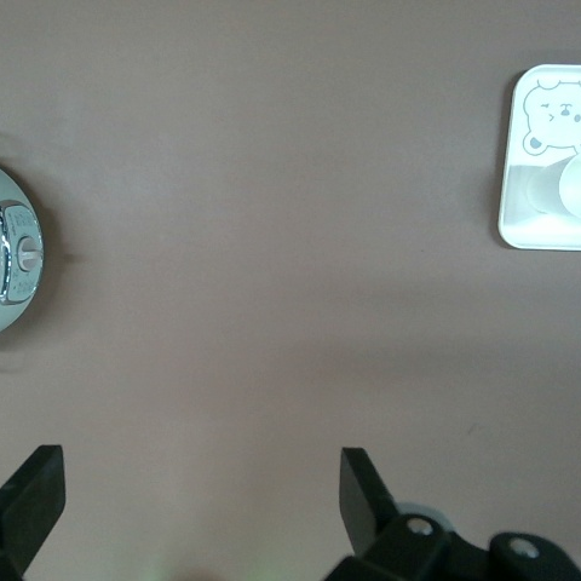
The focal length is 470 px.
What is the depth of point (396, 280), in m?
0.617
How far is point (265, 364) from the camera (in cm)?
64.1
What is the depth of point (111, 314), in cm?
63.9
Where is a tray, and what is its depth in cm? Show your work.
Position in the image: (554, 229)
Edge pixels: (555, 249), (560, 64)
Apparent span = √((560 - 555)² + (249 - 64)²) = 185 px
Actual span ≈ 22.4 cm
Depth = focal length · actual span / apparent span = 470 · 22.4 / 185 = 56.9 cm
